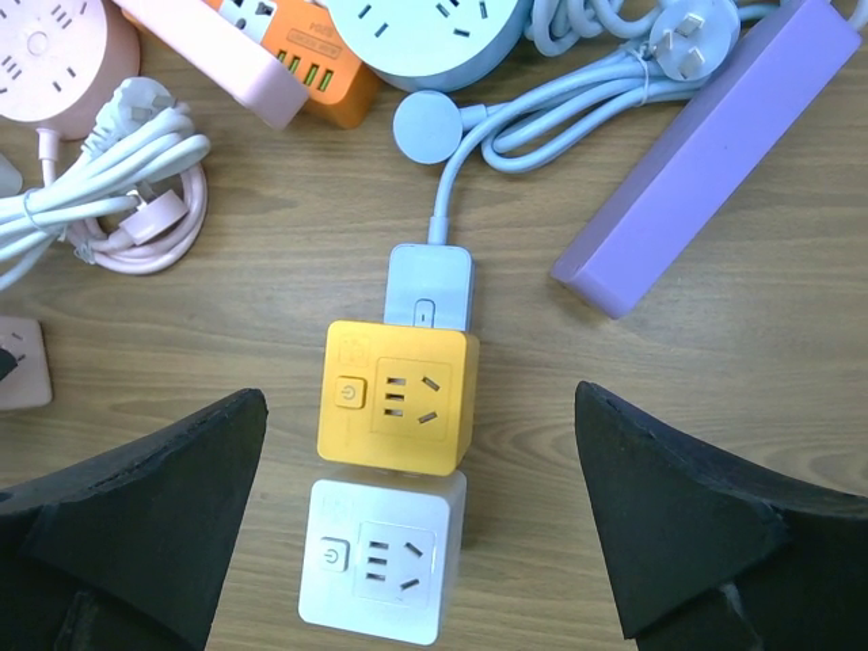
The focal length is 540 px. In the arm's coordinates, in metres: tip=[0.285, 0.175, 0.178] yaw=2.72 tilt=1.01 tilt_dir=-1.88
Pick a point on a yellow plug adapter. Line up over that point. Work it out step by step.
Yellow plug adapter: pixel (399, 383)
Going straight down, the gripper lands at: (454, 398)
Offset right in the image ≈ -0.023 m
Offset up in the image ≈ 0.006 m
Image right, in the arm's axes = (cos(yaw), sin(yaw)) = (cos(2.72), sin(2.72)) = (-0.912, 0.409)
Image up, in the arm's axes = (-sin(yaw), cos(yaw)) = (-0.409, -0.912)
Move = offset right * image right + offset up * image up = -0.023 * (-0.912, 0.409) + 0.006 * (-0.409, -0.912) = (0.019, -0.015) m
New position = tip + move = (0.285, 0.175) + (0.019, -0.015) = (0.304, 0.160) m
Distance to move = sqrt(0.019^2 + (-0.015)^2) = 0.024 m
Lined up before moving (within 0.02 m)? 0.024 >= 0.02, so no
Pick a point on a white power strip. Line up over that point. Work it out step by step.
White power strip: pixel (441, 46)
Going straight down, the gripper lands at: (454, 398)
Offset right in the image ≈ -0.005 m
Offset up in the image ≈ 0.163 m
Image right, in the arm's axes = (cos(yaw), sin(yaw)) = (cos(2.72), sin(2.72)) = (-0.912, 0.409)
Image up, in the arm's axes = (-sin(yaw), cos(yaw)) = (-0.409, -0.912)
Move = offset right * image right + offset up * image up = -0.005 * (-0.912, 0.409) + 0.163 * (-0.409, -0.912) = (-0.062, -0.151) m
New position = tip + move = (0.285, 0.175) + (-0.062, -0.151) = (0.223, 0.024) m
Distance to move = sqrt((-0.062)^2 + (-0.151)^2) = 0.163 m
Lined up before moving (within 0.02 m)? 0.163 >= 0.02, so no
